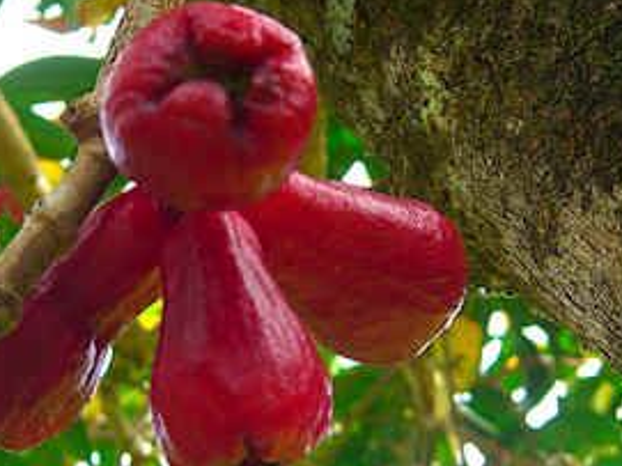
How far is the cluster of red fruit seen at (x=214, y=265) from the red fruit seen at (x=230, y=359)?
2.8 centimeters
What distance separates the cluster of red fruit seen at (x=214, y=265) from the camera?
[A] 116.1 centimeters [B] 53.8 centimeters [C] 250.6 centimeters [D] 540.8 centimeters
B
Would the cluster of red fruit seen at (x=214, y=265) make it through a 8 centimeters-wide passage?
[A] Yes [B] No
B
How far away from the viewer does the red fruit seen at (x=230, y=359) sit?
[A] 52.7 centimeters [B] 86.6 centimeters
A
